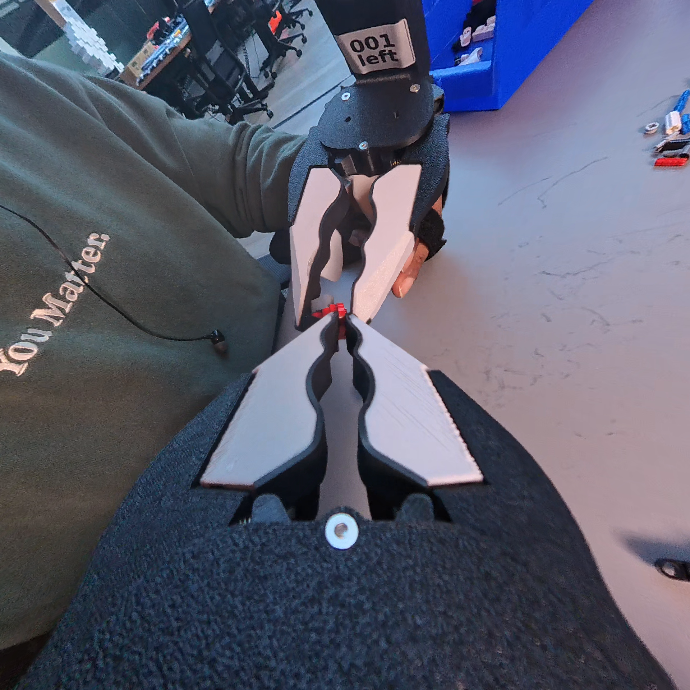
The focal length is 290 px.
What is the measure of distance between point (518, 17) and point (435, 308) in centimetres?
27.9

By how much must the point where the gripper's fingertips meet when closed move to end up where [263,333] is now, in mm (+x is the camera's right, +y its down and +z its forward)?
(-85, 2, 150)

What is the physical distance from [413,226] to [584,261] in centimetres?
14.5

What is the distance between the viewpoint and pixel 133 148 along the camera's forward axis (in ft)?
1.030

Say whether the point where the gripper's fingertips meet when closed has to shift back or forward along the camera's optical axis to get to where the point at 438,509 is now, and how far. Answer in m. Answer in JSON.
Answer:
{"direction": "back", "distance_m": 0.093}

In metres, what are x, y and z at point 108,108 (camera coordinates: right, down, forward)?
(-0.243, -0.244, 0.298)

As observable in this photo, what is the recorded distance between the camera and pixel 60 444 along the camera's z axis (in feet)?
0.618

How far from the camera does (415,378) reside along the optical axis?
0.307 ft

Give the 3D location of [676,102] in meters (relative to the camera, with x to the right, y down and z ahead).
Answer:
(0.258, -0.188, 0.225)

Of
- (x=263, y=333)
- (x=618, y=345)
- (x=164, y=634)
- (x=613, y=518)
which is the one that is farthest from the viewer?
(x=263, y=333)

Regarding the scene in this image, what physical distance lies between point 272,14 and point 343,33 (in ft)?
15.959

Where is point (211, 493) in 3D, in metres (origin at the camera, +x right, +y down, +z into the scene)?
(-0.028, 0.031, 0.061)

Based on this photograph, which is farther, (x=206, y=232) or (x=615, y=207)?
(x=206, y=232)

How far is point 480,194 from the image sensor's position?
0.930 feet

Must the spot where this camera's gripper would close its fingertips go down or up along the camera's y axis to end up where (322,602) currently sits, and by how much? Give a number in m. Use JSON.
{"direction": "down", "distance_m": 0.053}

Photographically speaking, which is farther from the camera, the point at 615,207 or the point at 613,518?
the point at 615,207

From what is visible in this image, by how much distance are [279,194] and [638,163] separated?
32.5 cm

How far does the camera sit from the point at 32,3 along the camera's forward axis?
332.0 cm

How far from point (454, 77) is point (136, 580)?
1.459ft

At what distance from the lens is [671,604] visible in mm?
126

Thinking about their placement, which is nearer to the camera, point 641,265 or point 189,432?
point 189,432

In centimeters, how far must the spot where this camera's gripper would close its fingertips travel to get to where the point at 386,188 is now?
7.9

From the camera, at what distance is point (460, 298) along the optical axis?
9.59 inches

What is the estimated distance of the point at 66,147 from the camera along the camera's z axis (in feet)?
0.840

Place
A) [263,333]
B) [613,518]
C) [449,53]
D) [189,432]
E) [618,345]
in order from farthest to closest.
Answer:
[449,53] → [263,333] → [618,345] → [613,518] → [189,432]

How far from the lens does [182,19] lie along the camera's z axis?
2.414 m

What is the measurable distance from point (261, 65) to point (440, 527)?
5.011 meters
